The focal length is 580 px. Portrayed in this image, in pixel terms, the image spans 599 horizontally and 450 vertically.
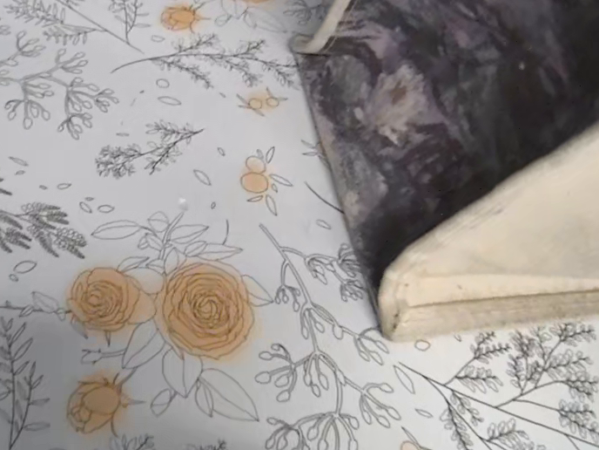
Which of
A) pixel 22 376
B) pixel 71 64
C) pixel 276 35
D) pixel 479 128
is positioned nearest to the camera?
pixel 22 376

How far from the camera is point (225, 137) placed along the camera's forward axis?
283 millimetres

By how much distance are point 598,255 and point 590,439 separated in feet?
0.240

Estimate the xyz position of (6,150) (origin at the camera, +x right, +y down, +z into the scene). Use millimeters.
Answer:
(-133, -32, 244)

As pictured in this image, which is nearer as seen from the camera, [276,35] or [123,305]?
[123,305]

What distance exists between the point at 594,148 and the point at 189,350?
145mm

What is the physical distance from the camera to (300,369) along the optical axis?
0.237 meters

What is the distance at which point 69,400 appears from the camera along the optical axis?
0.663ft

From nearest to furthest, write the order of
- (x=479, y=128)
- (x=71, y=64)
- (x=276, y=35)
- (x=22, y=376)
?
(x=22, y=376), (x=479, y=128), (x=71, y=64), (x=276, y=35)

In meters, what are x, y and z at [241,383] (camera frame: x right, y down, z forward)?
(-0.024, 0.057, 0.227)

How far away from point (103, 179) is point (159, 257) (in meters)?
0.045

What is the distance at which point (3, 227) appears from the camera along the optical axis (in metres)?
0.226

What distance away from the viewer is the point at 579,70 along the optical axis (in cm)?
23.3

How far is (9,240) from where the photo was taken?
0.224 m

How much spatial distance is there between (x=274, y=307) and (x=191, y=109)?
10.3cm

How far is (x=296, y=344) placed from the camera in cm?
24.2

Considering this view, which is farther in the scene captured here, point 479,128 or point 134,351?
point 479,128

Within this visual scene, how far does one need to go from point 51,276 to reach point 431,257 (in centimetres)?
14.6

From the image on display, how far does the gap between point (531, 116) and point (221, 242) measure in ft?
0.409

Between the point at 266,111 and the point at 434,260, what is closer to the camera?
the point at 434,260

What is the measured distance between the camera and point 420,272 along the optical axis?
24.4 cm

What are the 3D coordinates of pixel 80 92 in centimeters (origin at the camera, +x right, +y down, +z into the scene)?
(-10.7, -6.1, 27.1)

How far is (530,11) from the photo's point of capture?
9.55 inches
